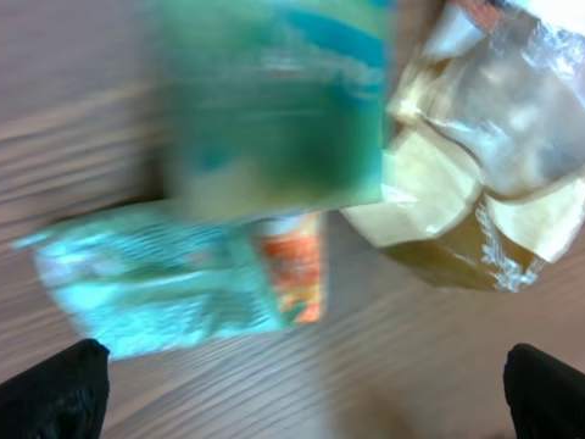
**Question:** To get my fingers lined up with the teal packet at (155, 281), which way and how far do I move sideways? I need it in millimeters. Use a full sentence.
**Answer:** For the fingers to line up with the teal packet at (155, 281), the hand should shift 82 mm left.

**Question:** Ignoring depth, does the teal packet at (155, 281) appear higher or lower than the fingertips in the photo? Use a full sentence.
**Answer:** The teal packet at (155, 281) is higher in the photo.

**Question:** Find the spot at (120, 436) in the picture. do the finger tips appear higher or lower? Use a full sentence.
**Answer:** In the picture, the finger tips appear higher than the spot at (120, 436).

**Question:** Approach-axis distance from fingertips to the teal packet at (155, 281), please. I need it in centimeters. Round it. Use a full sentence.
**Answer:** Depth-wise, along the approach, the teal packet at (155, 281) lies in front of the fingers by 10 cm.

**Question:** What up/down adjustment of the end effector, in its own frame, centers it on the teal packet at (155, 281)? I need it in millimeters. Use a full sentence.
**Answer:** In the gripper frame, the vertical correction needed to align with the teal packet at (155, 281) is 42 mm down.

